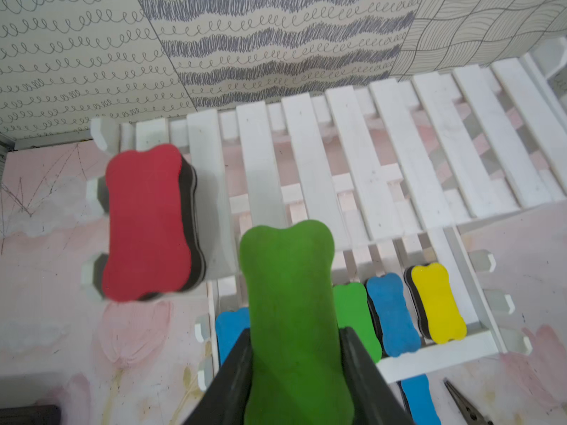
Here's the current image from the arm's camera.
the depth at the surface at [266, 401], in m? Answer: 0.078 m, roughly.
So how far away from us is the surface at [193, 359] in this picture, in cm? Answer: Its depth is about 37.2 cm.
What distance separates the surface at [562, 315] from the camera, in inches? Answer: Around 14.1 in.
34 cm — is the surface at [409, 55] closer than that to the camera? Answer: No
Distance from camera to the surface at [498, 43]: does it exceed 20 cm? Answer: Yes
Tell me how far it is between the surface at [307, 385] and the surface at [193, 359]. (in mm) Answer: It's about 362 mm.
